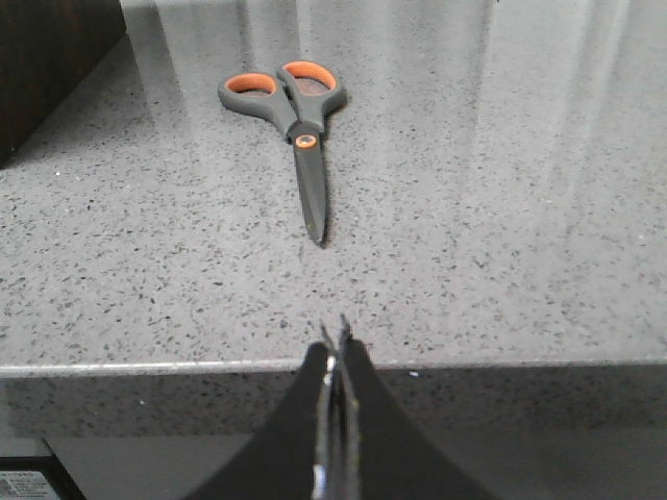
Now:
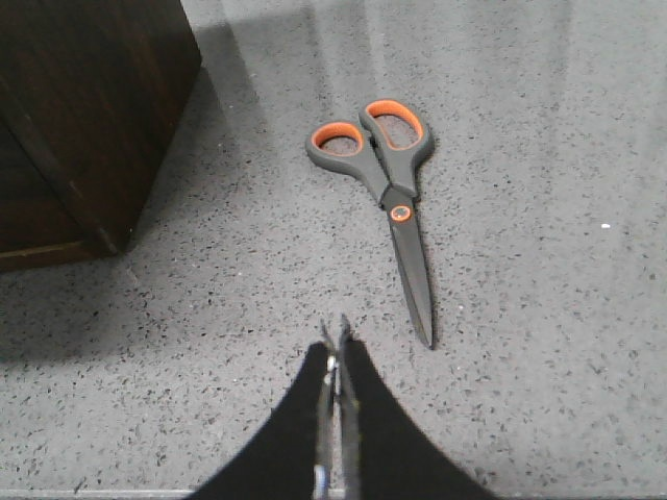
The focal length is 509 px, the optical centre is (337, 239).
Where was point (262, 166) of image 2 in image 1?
[170, 106]
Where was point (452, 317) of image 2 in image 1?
[346, 224]
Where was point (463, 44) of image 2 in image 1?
[383, 35]
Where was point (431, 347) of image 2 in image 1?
[322, 246]
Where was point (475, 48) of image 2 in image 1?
[394, 39]
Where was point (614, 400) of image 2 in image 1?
[494, 287]
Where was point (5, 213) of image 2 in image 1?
out of view
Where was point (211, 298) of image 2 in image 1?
[90, 205]
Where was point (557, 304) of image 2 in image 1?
[448, 216]
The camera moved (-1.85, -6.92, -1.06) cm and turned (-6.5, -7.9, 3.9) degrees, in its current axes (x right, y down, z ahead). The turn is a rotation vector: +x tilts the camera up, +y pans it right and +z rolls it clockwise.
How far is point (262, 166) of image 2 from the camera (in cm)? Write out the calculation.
Same point in image 1: (170, 106)
Lens distortion: small
Without the rotation = (170, 106) rotated by (6.5, 7.9, -3.9) degrees = (230, 58)
Disparity in y = 58 - 166 = -108 px
Pixels from centre = 58 - 239 = -181 px
Depth = (focal length × move down - pixels from centre × move ahead) / disparity = (509 × (-6.92) - (-181) × (-1.06)) / (-108) = (-3522.28 - 191.86) / (-108) = -3714.14 / (-108) = 34.4 cm
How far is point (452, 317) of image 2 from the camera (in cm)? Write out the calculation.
Same point in image 1: (346, 224)
Lens distortion: small
Without the rotation = (346, 224) rotated by (6.5, 7.9, -3.9) degrees = (414, 162)
Disparity in y = 162 - 317 = -155 px
Pixels from centre = 162 - 239 = -77 px
Depth = (focal length × move down - pixels from centre × move ahead) / disparity = (509 × (-6.92) - (-77) × (-1.06)) / (-155) = (-3522.28 - 81.62) / (-155) = -3603.9 / (-155) = 23.3 cm
